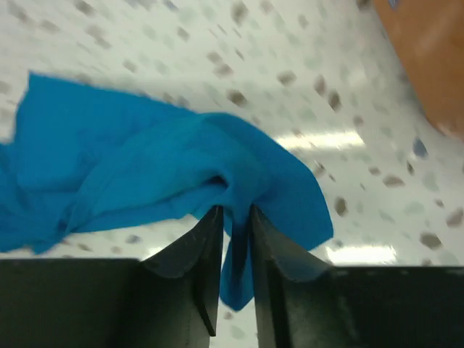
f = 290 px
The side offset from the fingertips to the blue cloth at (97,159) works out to 181 millimeters to the left.
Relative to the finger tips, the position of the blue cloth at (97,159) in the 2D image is higher.
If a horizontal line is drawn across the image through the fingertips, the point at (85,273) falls below it.
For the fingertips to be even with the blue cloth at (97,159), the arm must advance 173 millimeters.
